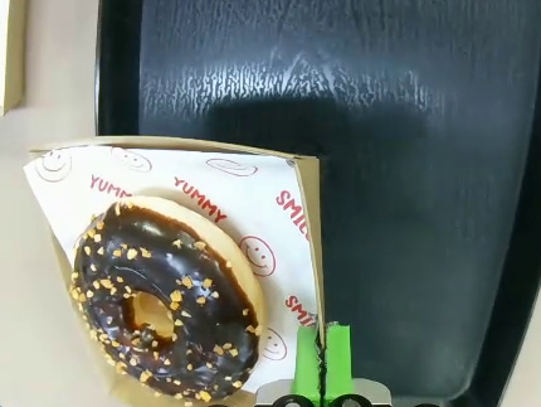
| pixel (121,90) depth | 27.8 centimeters |
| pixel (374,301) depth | 29.8 centimeters |
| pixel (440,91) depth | 25.2 centimeters |
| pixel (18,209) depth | 34.0 centimeters |
